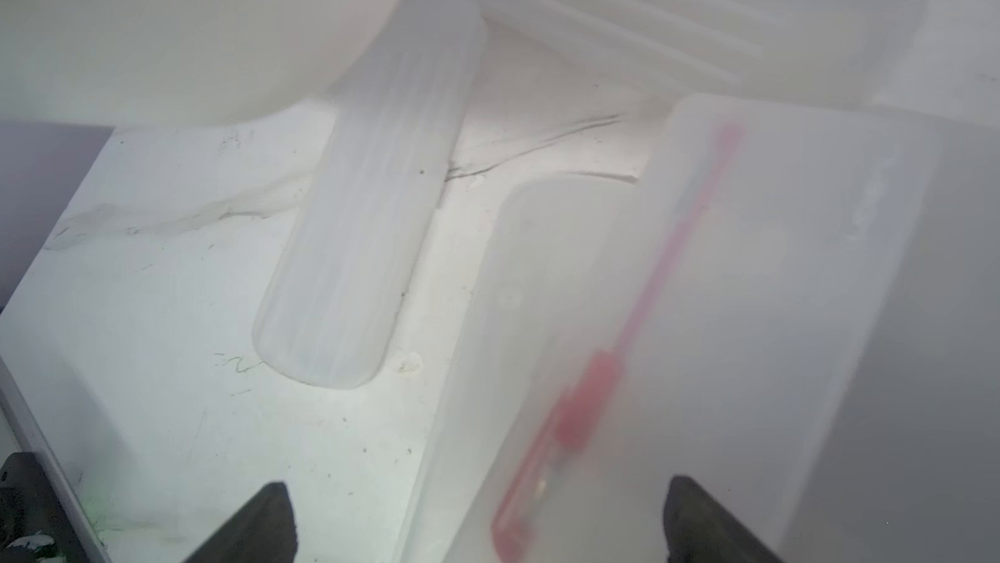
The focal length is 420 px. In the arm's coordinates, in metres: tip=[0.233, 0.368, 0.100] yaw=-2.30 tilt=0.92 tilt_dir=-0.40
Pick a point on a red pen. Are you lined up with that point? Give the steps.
Red pen: at (591, 401)
Where the gripper would land, going straight down: (527, 489)
Offset right in the picture ≈ 0.022 m
Offset up in the picture ≈ 0.024 m
Picture right, in the arm's axes = (cos(yaw), sin(yaw)) = (cos(-2.30), sin(-2.30)) = (-0.666, -0.746)
Picture up, in the arm's axes = (-sin(yaw), cos(yaw)) = (0.746, -0.666)
Move = offset right × picture right + offset up × picture up = 0.022 × (-0.666, -0.746) + 0.024 × (0.746, -0.666) = (0.003, -0.032) m
Target = tip + move = (0.233, 0.368) + (0.003, -0.032) = (0.236, 0.336) m
Length of the move = √(0.003² + (-0.032)²) = 0.032 m
Lined up (within 0.02 m)? 0.032 ≥ 0.02, so no
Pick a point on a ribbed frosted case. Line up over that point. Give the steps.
Ribbed frosted case: at (373, 205)
Where the gripper would land, going straight down: (527, 489)
Offset right in the picture ≈ -0.094 m
Offset up in the picture ≈ 0.129 m
Picture right, in the arm's axes = (cos(yaw), sin(yaw)) = (cos(-2.30), sin(-2.30)) = (-0.666, -0.746)
Picture up, in the arm's axes = (-sin(yaw), cos(yaw)) = (0.746, -0.666)
Move = offset right × picture right + offset up × picture up = -0.094 × (-0.666, -0.746) + 0.129 × (0.746, -0.666) = (0.159, -0.016) m
Target = tip + move = (0.233, 0.368) + (0.159, -0.016) = (0.392, 0.352) m
Length of the move = √(0.159² + (-0.016)²) = 0.160 m
Lined up before the move (within 0.02 m)? 0.160 ≥ 0.02, so no
